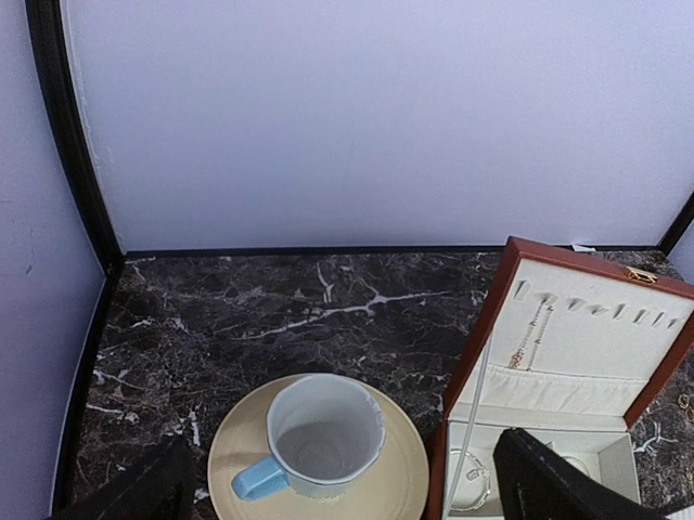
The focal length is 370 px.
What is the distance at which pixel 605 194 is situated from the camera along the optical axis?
1.841 feet

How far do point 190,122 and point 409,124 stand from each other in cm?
26.7

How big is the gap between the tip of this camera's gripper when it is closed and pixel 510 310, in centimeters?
22.0

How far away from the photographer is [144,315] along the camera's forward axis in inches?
16.48

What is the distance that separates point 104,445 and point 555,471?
394mm

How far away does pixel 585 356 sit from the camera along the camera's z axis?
0.910 ft

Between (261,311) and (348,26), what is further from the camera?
(261,311)

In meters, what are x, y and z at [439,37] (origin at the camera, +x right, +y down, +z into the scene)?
(0.116, -0.255, 0.360)

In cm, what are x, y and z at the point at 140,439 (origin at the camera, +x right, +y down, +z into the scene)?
(-19.9, 17.9, 31.0)

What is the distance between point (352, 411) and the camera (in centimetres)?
26.9

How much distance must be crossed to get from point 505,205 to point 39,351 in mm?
672

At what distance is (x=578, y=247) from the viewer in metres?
0.640

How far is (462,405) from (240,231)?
1.225ft

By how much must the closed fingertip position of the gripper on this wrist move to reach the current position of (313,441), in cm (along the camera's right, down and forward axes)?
(-2.4, 10.8, 21.7)

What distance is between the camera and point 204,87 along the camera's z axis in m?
0.370

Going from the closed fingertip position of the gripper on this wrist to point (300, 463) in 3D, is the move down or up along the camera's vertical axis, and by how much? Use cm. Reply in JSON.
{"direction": "down", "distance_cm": 13.0}

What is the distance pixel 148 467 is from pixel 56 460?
39.6cm

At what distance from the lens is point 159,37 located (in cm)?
31.8

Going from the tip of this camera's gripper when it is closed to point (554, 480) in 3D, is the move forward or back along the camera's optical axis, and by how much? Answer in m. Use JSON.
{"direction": "back", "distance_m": 0.031}

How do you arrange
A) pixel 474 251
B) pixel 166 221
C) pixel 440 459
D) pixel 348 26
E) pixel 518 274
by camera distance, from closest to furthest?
pixel 518 274 < pixel 440 459 < pixel 348 26 < pixel 166 221 < pixel 474 251

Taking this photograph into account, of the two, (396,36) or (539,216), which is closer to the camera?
(396,36)

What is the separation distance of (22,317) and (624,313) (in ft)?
1.869

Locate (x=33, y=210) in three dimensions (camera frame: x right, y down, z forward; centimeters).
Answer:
(-33.6, -5.6, 31.2)

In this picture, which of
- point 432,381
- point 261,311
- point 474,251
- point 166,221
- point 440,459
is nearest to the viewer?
point 440,459

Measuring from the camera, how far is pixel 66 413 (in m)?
0.344

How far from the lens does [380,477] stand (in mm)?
305
